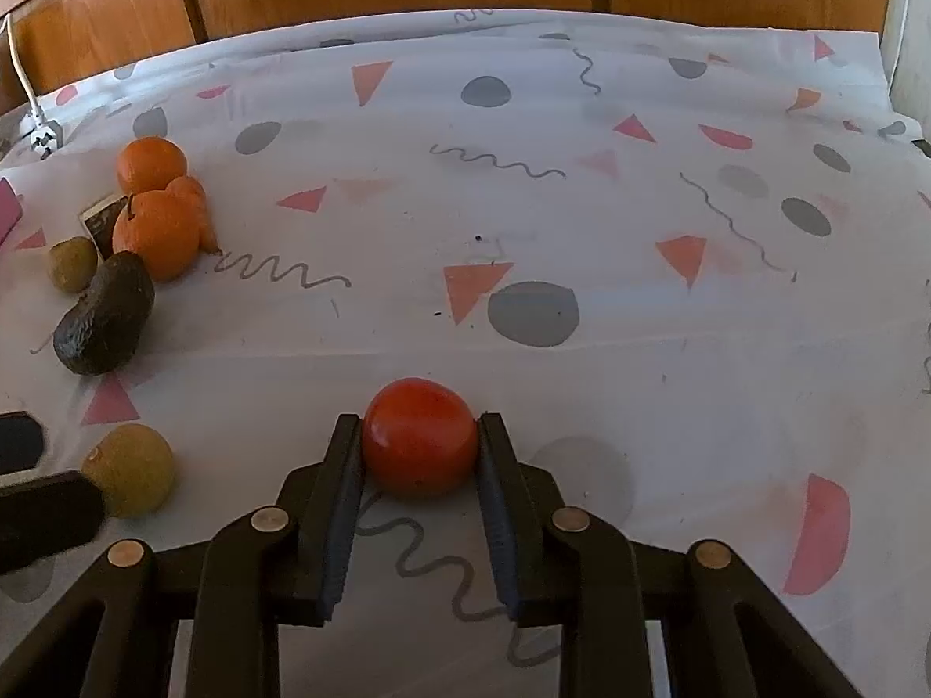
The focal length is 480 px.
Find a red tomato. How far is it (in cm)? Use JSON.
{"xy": [420, 447], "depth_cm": 10.4}
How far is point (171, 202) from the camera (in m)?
0.174
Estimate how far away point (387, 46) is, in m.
0.345
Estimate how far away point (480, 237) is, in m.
0.184
